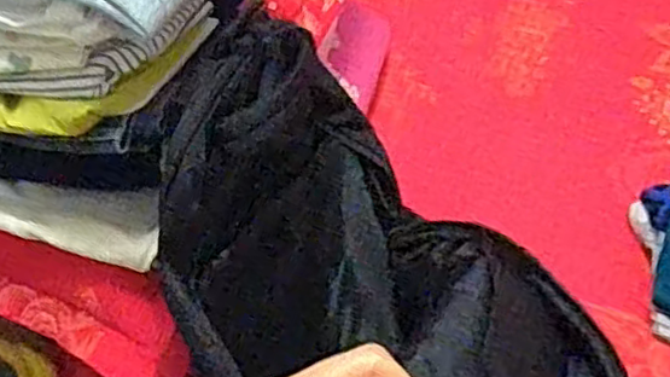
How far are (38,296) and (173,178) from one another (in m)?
0.29

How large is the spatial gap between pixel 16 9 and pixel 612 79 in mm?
971

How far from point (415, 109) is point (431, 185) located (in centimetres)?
14.4

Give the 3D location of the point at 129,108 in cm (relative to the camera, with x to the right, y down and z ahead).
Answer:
(-17.8, -6.9, 64.5)

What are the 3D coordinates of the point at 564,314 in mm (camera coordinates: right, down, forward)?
(188, 103, 728)

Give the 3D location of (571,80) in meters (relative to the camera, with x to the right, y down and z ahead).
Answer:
(0.356, -0.174, 1.280)

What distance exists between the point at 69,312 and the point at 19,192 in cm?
13.7

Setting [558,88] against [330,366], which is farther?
[558,88]

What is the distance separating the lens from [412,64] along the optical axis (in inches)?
49.37

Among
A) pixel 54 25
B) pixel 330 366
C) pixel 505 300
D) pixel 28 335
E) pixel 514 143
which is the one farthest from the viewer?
pixel 514 143

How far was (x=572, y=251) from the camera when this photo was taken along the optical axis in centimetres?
105.7

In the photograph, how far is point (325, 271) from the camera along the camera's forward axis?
2.703ft

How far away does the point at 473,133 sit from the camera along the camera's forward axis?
117.5 cm

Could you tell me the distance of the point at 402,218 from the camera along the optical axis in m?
0.85

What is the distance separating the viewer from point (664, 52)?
1322 millimetres

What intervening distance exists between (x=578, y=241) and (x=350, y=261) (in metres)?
0.37

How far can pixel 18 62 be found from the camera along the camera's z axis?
0.62 metres

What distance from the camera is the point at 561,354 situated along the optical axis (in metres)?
0.72

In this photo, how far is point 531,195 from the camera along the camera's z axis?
3.660ft

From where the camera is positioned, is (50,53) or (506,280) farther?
(506,280)

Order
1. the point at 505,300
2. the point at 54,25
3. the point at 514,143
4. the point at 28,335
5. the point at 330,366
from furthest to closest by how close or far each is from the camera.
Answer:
the point at 514,143, the point at 28,335, the point at 505,300, the point at 54,25, the point at 330,366

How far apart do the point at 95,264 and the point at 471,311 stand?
0.35 meters

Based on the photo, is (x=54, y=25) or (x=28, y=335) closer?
(x=54, y=25)
